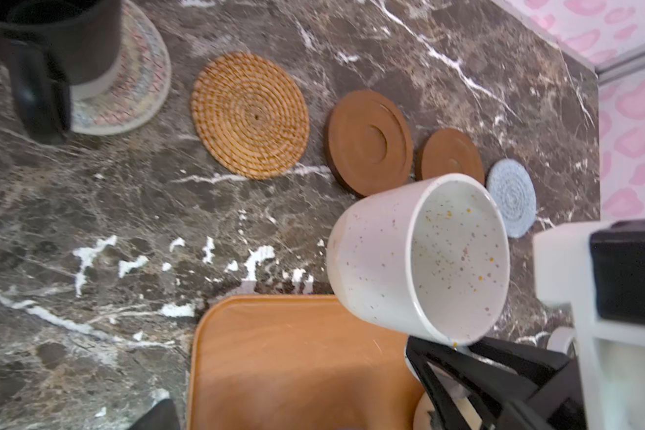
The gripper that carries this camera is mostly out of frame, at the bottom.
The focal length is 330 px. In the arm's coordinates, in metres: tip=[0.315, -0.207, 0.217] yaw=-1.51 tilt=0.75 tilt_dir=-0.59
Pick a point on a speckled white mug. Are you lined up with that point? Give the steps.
Speckled white mug: pixel (441, 250)
Spot straight below the gripper: (210, 322)
Offset right in the picture ≈ 0.142 m
Offset up in the picture ≈ 0.052 m
Picture right, in the arm's axes = (cos(yaw), sin(yaw)) = (cos(-1.51), sin(-1.51)) = (0.061, -0.998)
Picture up, in the arm's axes = (-sin(yaw), cos(yaw)) = (0.998, 0.061)
Move = offset right × picture right + offset up × picture up = 0.142 × (0.061, -0.998) + 0.052 × (0.998, 0.061) = (0.061, -0.139) m
Goal = tip + move = (0.315, -0.207) + (0.061, -0.139) = (0.376, -0.346) m
Distance to move = √(0.061² + (-0.139)²) = 0.152 m
Lined up (within 0.02 m)? 0.152 ≥ 0.02, so no
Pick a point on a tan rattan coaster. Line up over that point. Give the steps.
Tan rattan coaster: pixel (248, 105)
Spot straight below the gripper: (210, 322)
Offset right in the picture ≈ 0.025 m
Offset up in the picture ≈ 0.178 m
Picture right, in the arm's axes = (cos(yaw), sin(yaw)) = (cos(-1.51), sin(-1.51)) = (0.061, -0.998)
Picture up, in the arm's axes = (-sin(yaw), cos(yaw)) = (0.998, 0.061)
Move = offset right × picture right + offset up × picture up = 0.025 × (0.061, -0.998) + 0.178 × (0.998, 0.061) = (0.179, -0.014) m
Goal = tip + move = (0.315, -0.207) + (0.179, -0.014) = (0.494, -0.221) m
Distance to move = √(0.179² + (-0.014)²) = 0.180 m
Lined up before moving (within 0.02 m)? 0.180 ≥ 0.02, so no
